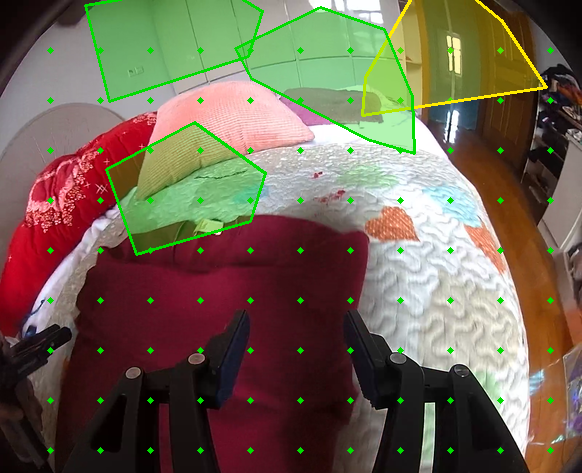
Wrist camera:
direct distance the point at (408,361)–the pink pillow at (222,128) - 47 cm.
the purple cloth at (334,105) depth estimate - 55 cm.
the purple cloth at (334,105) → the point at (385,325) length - 64 cm.
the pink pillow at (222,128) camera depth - 38 cm.
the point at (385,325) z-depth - 17 cm.
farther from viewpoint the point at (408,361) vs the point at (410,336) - The point at (410,336).
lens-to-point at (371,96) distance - 60 cm.
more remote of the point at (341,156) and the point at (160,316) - The point at (341,156).
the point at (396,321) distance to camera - 17 cm.
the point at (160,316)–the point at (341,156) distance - 37 cm.
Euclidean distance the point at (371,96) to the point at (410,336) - 78 cm.
